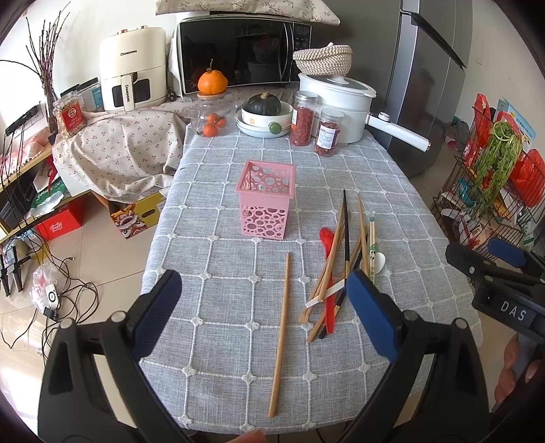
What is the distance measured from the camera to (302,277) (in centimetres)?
28.9

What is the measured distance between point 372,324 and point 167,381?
9.57 inches

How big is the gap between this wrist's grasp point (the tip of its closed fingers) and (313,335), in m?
0.16

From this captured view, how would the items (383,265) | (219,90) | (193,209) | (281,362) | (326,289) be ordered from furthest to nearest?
(219,90), (193,209), (383,265), (326,289), (281,362)

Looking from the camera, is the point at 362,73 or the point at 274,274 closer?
the point at 274,274

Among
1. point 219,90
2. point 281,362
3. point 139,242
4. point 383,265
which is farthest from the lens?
point 139,242

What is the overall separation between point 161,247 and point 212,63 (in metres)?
0.54

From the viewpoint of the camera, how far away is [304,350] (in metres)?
0.21

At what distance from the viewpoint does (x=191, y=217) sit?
1.188 feet

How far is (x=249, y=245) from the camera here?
0.33 meters

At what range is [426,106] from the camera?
1.910 feet

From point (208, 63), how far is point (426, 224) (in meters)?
0.71

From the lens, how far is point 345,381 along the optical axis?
7.04 inches

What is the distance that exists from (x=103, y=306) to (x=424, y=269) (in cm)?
86.9

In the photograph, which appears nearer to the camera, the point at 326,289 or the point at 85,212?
the point at 326,289

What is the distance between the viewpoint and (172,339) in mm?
214

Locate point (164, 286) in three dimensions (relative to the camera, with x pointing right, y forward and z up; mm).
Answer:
(-47, 88, -34)

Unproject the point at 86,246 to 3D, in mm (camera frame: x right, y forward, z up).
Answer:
(-741, 635, -133)

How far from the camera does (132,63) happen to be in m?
0.41

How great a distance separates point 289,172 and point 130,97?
0.52m

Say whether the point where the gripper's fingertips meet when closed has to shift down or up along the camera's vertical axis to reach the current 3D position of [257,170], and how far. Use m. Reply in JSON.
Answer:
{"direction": "up", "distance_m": 0.103}

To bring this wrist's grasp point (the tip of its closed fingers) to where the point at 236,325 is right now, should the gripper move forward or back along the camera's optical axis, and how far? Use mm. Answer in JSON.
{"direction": "forward", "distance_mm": 107}

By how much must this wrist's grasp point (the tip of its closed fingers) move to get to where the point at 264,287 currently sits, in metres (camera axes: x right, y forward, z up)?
(0.002, 0.148, -0.066)

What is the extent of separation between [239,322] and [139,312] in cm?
20.0

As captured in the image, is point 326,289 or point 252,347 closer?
point 252,347

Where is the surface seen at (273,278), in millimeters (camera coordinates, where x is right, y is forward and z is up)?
(14, 288, -91)

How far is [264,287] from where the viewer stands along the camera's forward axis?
0.28m
